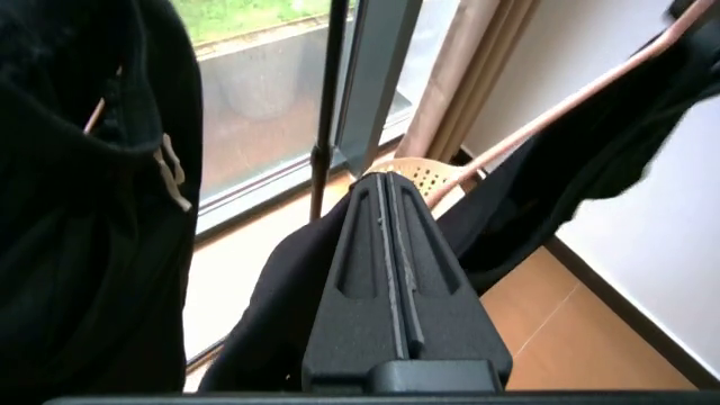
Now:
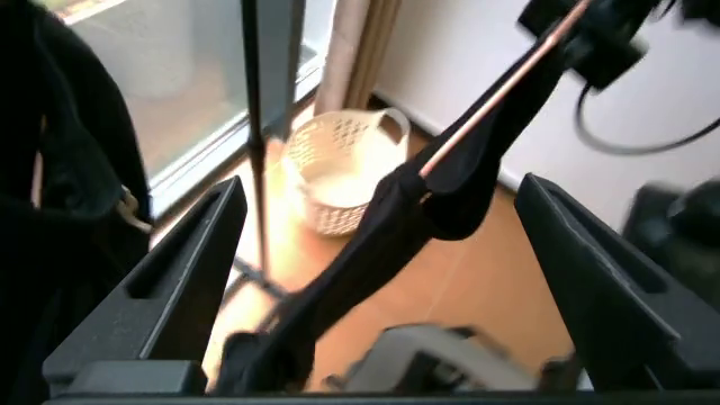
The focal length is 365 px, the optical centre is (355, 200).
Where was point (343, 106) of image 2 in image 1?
[425, 155]
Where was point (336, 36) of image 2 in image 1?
[432, 85]
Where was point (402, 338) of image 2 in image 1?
out of view
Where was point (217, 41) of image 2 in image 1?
[319, 72]
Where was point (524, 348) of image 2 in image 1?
out of view
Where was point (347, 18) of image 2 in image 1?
[446, 69]
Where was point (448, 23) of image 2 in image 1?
[552, 91]
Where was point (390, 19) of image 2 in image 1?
[491, 78]
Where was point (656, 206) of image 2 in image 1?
out of view
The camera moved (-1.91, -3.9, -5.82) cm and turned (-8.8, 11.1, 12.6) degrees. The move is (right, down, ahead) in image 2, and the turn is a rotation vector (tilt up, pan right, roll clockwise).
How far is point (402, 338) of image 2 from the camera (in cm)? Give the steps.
Match in image 1: out of view, so can't triangulate
Depth by eye ≈ 105.3 cm
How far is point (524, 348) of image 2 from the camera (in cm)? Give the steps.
Match in image 1: out of view, so can't triangulate
Depth by eye ≈ 132.3 cm
